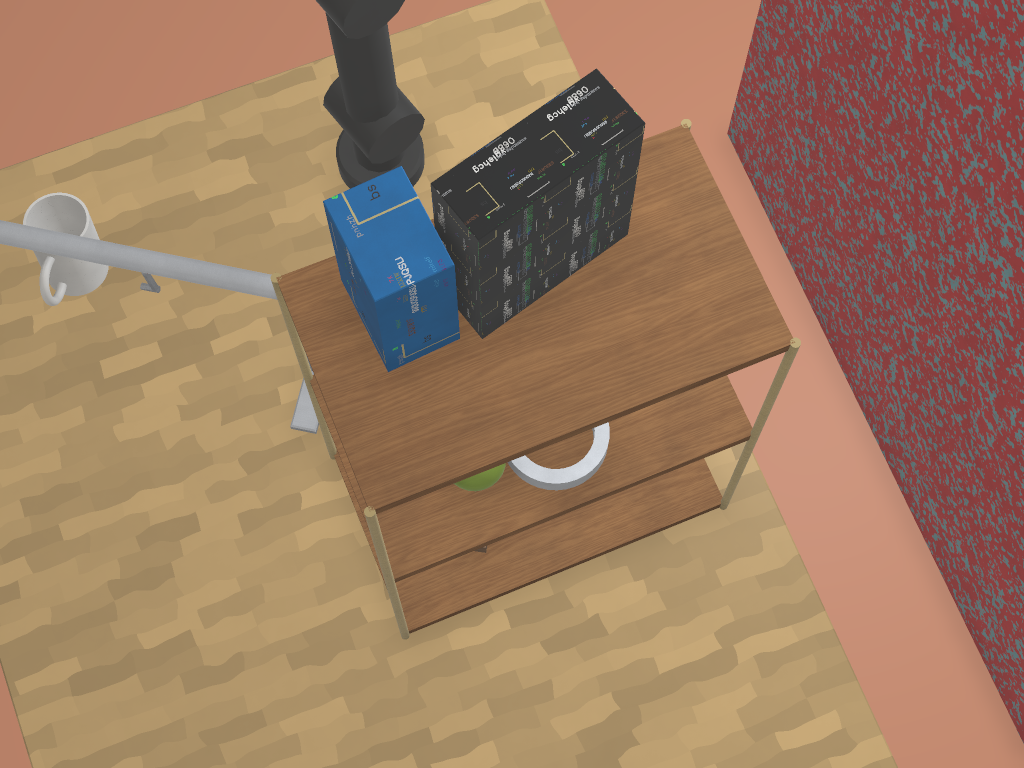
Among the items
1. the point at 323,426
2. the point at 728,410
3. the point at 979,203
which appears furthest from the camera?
the point at 979,203

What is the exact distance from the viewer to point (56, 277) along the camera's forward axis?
6.274 ft

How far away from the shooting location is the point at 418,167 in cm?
207.8

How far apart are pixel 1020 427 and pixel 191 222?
1037 mm

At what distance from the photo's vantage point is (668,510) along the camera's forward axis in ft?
6.424

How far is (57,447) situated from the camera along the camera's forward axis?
6.551 ft

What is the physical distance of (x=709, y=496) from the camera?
6.442ft

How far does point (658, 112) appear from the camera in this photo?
2895 mm

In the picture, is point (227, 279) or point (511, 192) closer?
point (511, 192)

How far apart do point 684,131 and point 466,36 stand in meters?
0.694

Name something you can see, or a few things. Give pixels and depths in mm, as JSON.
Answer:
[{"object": "mug", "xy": [62, 267], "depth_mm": 1888}]

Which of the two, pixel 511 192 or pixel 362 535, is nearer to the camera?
pixel 511 192

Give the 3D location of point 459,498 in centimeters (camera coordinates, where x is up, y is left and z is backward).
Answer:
(-11.1, 5.1, -169.8)

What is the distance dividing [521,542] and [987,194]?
66.3 centimetres

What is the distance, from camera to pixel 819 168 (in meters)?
2.513

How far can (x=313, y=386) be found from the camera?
1735 millimetres

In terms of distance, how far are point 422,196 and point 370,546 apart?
0.437 m

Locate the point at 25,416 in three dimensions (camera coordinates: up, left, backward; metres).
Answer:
(-0.037, 0.557, -2.009)
